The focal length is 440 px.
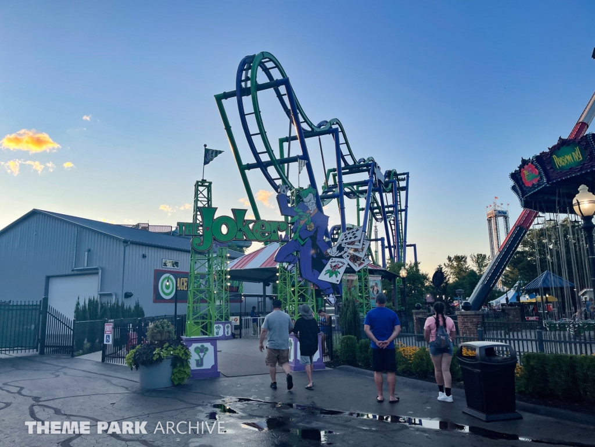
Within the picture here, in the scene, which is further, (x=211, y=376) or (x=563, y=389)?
(x=211, y=376)

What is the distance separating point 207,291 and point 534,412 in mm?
12843

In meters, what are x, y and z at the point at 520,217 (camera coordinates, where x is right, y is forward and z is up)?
(12.48, 24.38, 0.34)

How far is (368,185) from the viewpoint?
37.8 m

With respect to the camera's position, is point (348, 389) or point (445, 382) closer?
point (445, 382)

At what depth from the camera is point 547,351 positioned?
1102cm

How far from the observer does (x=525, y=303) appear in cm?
3375

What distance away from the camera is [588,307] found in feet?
77.1

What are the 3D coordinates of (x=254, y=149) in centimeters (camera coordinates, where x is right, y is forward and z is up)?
(-263, 2655, 447)

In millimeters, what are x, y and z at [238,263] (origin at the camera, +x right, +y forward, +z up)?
(-3776, 27938, -2548)

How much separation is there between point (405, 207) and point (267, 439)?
4389cm

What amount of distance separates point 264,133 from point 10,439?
2169 cm

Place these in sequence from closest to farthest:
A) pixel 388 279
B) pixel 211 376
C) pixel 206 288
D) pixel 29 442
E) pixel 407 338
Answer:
pixel 29 442 < pixel 211 376 < pixel 407 338 < pixel 206 288 < pixel 388 279

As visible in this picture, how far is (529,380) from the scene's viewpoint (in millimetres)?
7223

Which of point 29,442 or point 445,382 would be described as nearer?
point 29,442

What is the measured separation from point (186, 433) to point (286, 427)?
4.39 ft

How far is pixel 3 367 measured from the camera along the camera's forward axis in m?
12.8

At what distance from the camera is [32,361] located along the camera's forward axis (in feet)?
46.3

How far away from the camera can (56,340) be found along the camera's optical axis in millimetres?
16828

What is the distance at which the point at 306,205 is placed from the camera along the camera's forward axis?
45.6ft

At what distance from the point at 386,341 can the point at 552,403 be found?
2.67m

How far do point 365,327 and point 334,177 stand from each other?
31.1 meters

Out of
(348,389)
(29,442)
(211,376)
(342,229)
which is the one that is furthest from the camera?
(342,229)
